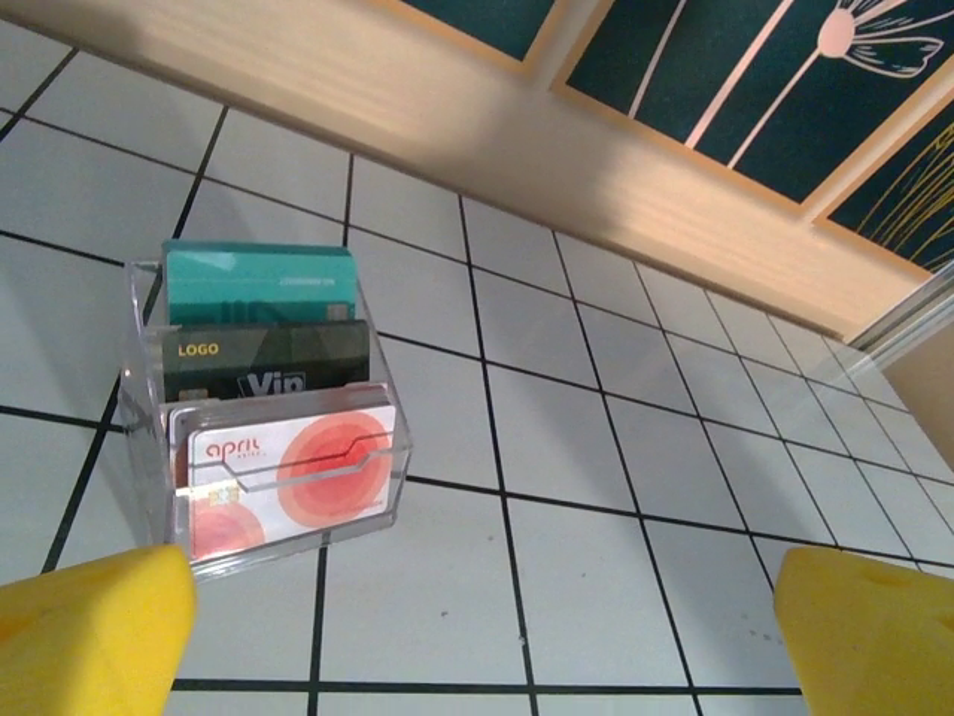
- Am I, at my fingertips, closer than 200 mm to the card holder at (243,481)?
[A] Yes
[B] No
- [A]
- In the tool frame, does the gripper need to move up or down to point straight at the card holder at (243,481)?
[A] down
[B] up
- [A]
